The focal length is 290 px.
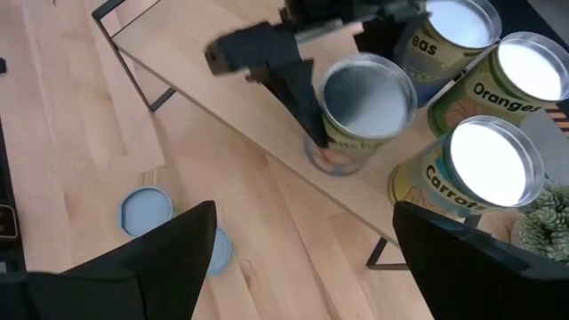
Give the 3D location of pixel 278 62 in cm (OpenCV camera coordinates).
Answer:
(-0.2, -5.8, 17.1)

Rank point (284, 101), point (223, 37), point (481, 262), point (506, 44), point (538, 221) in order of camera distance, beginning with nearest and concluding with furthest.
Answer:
point (481, 262) < point (223, 37) < point (284, 101) < point (506, 44) < point (538, 221)

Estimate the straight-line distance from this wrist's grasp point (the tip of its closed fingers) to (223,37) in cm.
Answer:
10.7

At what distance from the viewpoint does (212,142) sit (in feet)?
1.447

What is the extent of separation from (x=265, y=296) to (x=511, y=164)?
309 millimetres

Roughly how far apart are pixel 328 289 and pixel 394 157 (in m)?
0.205

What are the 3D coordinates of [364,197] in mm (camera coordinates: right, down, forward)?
(80, 36, 284)

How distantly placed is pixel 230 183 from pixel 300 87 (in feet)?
0.854

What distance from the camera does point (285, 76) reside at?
0.587 feet

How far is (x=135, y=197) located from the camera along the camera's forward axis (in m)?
0.350

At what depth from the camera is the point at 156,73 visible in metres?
0.308

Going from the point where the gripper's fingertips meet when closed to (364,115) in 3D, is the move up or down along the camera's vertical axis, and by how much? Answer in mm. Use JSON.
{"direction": "up", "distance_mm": 52}

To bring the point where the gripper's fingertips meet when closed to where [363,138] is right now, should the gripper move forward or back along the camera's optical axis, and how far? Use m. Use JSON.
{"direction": "forward", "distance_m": 0.095}

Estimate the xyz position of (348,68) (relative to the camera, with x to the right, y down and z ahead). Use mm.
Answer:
(51, -72, 220)

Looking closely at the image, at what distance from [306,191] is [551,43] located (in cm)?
30.6

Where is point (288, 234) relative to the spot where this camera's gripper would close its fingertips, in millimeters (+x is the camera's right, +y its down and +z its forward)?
(-2, 84, 298)

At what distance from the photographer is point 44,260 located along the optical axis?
36.0 centimetres

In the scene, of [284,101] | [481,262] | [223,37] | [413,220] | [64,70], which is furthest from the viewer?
[64,70]

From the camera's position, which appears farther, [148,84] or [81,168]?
[148,84]

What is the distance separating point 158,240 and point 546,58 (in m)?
0.321

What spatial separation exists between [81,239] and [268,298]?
255 millimetres

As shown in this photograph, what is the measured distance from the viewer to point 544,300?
5.4cm

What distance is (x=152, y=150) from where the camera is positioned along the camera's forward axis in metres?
0.426

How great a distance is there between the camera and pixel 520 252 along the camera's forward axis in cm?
6.7

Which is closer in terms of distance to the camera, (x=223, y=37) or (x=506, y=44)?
(x=223, y=37)

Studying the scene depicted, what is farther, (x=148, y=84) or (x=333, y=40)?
(x=148, y=84)

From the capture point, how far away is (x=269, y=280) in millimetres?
384
